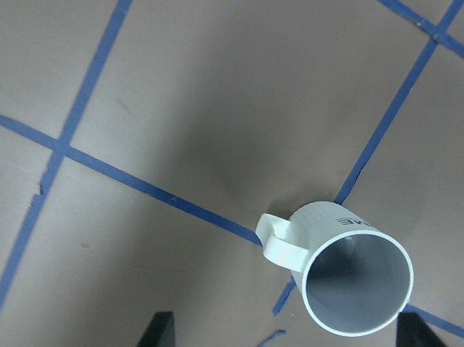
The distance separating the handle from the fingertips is 105 mm.
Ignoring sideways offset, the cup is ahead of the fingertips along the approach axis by 168 mm.
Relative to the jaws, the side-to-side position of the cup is 75 mm right.
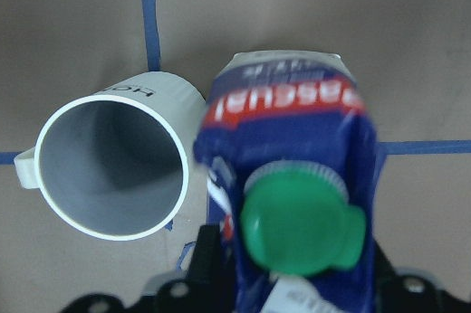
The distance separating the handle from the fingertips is 165 mm.
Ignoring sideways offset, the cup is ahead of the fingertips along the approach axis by 136 mm.
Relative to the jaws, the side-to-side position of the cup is 112 mm left.
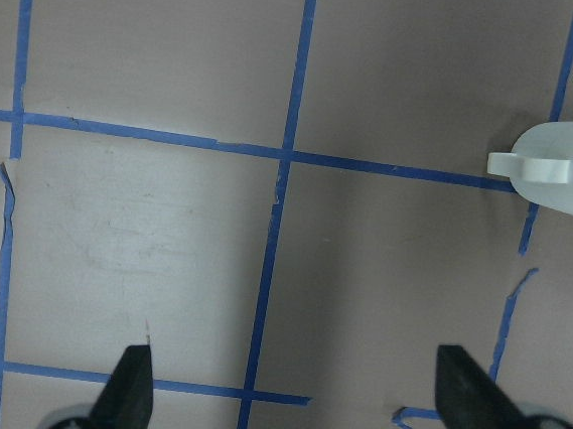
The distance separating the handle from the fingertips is 294 mm.
